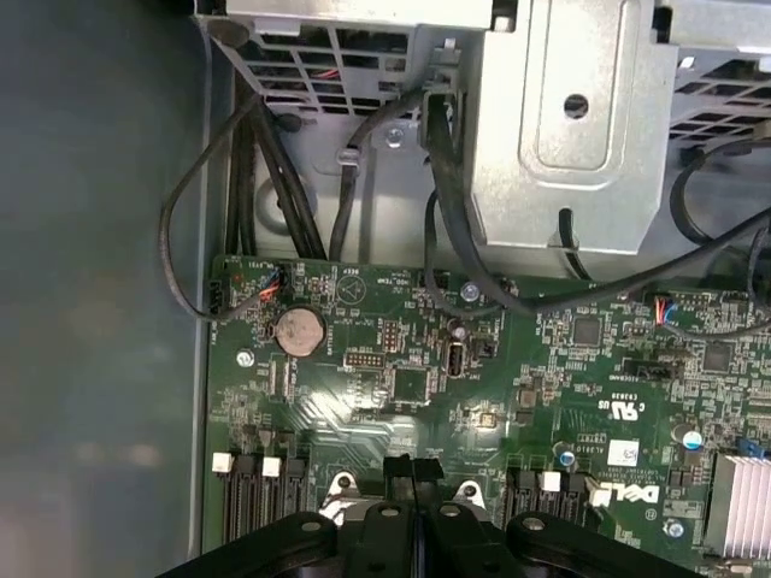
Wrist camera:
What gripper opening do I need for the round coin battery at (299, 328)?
2 cm
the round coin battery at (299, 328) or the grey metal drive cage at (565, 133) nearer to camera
the grey metal drive cage
